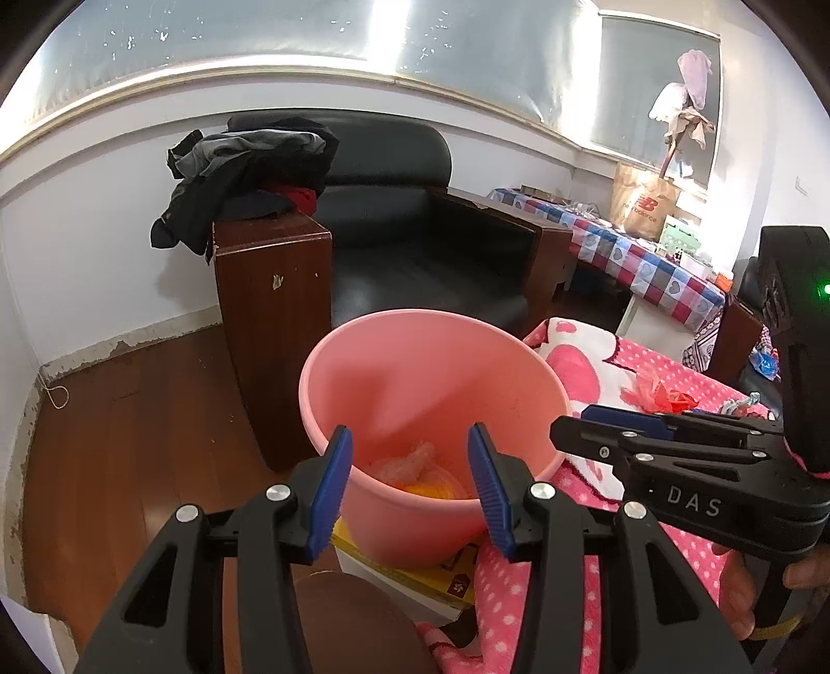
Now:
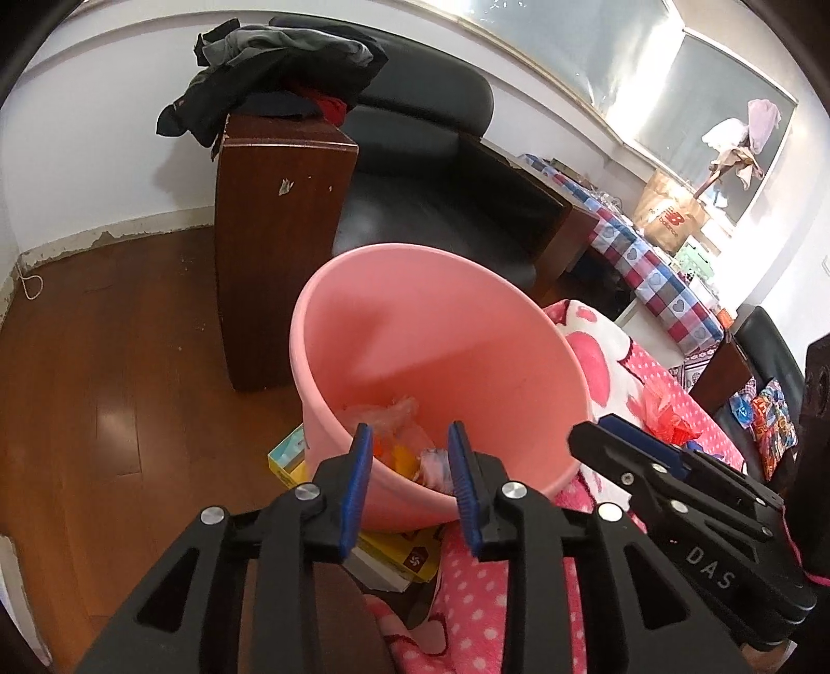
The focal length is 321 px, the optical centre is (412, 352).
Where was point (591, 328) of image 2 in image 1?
[571, 338]
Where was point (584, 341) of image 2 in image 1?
[565, 352]
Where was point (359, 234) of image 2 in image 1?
[353, 308]
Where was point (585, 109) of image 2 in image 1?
[536, 128]
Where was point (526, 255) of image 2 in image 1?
[514, 287]
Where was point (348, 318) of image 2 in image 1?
[349, 383]
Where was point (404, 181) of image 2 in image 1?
[387, 248]
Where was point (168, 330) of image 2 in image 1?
[199, 426]
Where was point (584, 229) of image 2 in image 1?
[563, 246]
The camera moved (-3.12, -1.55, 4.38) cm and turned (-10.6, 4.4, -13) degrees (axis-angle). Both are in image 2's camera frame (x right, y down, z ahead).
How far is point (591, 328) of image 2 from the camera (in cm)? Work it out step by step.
Same point in image 1: (571, 338)
Lens distortion: too large to triangulate
Depth by eye ≈ 33.3 cm
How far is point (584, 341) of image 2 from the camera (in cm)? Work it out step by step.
Same point in image 1: (565, 352)
Lens distortion: too large to triangulate
Depth by eye ≈ 31.5 cm
